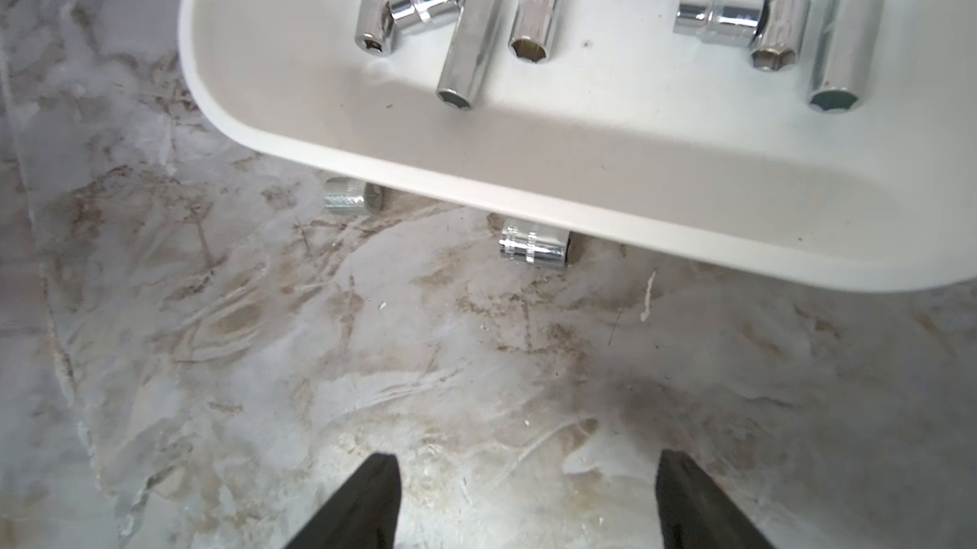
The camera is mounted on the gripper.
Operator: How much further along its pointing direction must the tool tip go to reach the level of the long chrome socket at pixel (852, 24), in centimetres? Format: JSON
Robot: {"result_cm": 9.3}
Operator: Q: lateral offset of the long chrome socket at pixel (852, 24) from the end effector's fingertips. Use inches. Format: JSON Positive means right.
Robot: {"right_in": 4.3}
